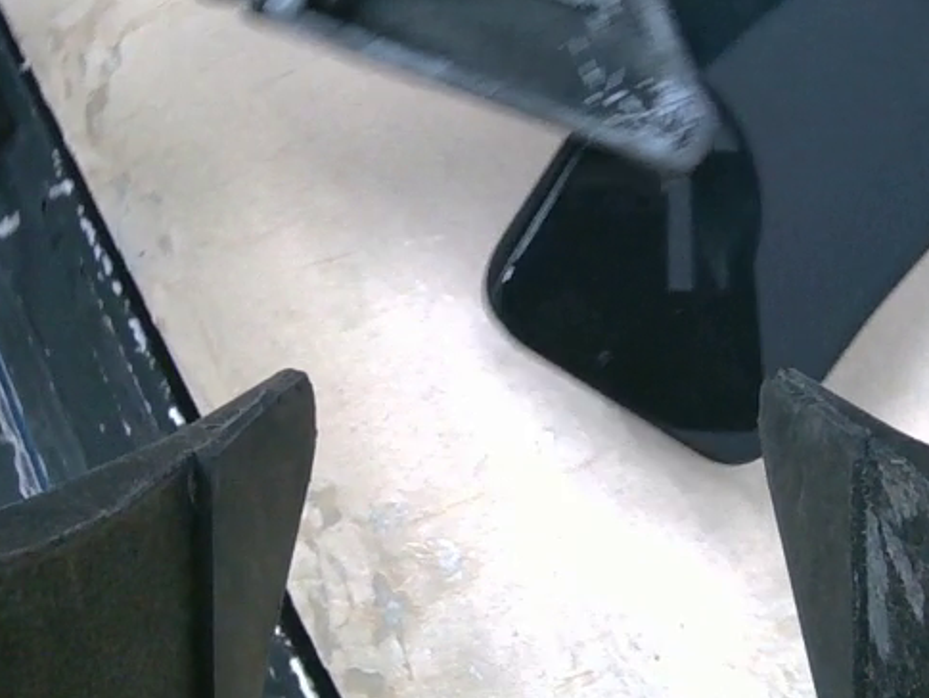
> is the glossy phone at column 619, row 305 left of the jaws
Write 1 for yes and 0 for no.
0
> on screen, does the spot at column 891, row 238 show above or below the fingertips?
above
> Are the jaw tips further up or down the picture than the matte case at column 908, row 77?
down
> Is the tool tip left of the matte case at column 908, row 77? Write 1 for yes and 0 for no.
1
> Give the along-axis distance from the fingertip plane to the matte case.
approximately 52 mm
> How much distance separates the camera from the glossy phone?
approximately 175 mm
